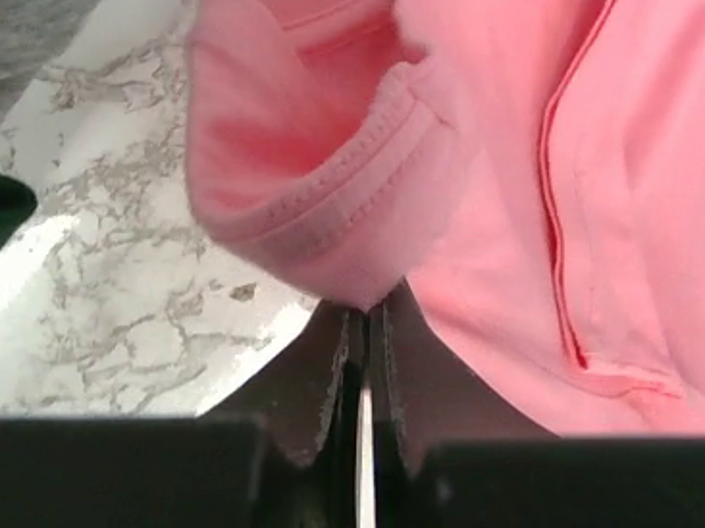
closest between the spot at (488, 162) and the spot at (4, 253) - The spot at (4, 253)
camera distance the spot at (155, 212) minus the spot at (322, 409) - 12 centimeters
deeper object, the spot at (648, 33) vs the spot at (237, 264) - The spot at (648, 33)
the spot at (542, 52) depth estimate - 23 centimeters
